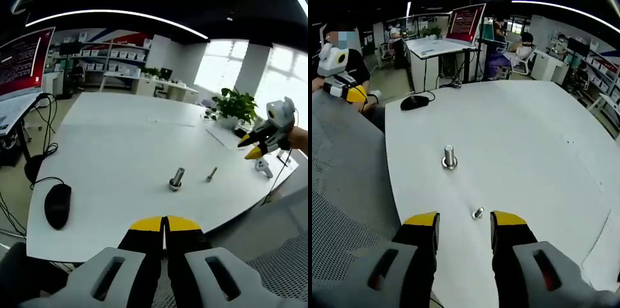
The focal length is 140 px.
The camera is separated from the small bolt at (478, 214) by 244 mm.
Of the point at (547, 170) and the stud at (449, 156), the more remote from the camera is the point at (547, 170).
From the lens, the point at (435, 120) is about 429 mm away.
Measured from the camera, the point at (388, 54) is 3097 mm away.
The difference in camera distance, the point at (493, 78) minus the point at (446, 155), is 1775 mm.
Looking at the point at (540, 120) and the point at (550, 188), the one further back is the point at (540, 120).
